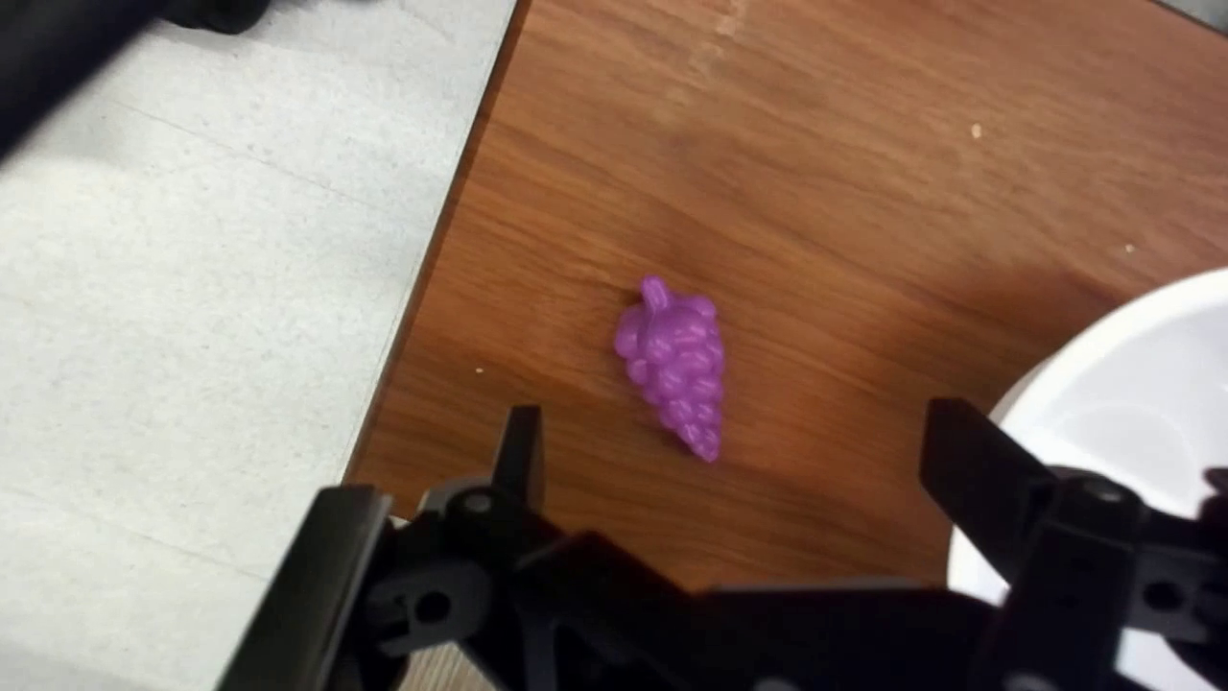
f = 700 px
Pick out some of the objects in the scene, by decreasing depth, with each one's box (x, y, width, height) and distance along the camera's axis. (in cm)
1. white bowl: [948, 269, 280, 422]; 30.7 cm
2. purple toy grape bunch: [615, 275, 109, 188]; 26.4 cm

